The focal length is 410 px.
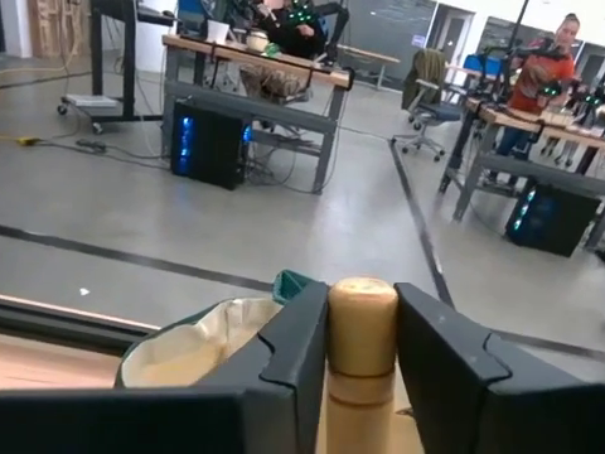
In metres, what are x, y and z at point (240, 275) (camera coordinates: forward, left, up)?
(2.004, 0.298, -0.236)

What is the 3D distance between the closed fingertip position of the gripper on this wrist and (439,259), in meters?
2.63

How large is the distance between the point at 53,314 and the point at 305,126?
8.650 feet

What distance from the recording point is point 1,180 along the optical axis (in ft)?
7.65

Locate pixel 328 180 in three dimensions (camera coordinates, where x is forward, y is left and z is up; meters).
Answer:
(3.432, -0.223, 0.385)

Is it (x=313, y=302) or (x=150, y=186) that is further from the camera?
(x=150, y=186)

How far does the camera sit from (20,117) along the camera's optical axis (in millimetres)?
3189

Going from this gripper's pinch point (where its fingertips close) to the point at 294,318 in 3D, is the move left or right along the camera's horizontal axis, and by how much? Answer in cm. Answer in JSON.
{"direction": "left", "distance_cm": 1.9}

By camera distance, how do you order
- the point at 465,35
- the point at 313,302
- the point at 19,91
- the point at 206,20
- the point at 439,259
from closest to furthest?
the point at 313,302, the point at 439,259, the point at 206,20, the point at 19,91, the point at 465,35

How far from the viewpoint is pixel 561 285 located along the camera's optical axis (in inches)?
102.95

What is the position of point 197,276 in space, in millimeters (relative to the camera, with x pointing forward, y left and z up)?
(1927, 485, -232)

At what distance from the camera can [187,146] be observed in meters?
2.82

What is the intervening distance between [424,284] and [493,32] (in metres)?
3.74

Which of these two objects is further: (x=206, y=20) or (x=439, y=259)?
(x=206, y=20)

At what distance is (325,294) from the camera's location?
0.314 feet

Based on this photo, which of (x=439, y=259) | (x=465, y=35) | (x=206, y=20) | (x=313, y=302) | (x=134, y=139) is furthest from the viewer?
(x=465, y=35)

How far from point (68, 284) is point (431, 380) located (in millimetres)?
1910

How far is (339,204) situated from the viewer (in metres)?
3.02

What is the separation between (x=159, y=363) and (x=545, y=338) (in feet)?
7.63

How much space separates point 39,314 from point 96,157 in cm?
284.6

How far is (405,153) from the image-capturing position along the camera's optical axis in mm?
4753

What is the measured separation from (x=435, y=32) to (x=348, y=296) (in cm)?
545.1

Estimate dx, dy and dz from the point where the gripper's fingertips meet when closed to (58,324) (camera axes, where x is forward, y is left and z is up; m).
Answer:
(0.252, 0.226, -0.065)

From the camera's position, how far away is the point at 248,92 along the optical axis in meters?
3.04

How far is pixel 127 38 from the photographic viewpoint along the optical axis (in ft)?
10.10

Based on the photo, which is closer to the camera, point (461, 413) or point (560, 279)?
point (461, 413)

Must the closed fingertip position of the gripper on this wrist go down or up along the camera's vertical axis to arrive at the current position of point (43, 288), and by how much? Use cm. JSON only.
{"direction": "down", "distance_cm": 22.3}
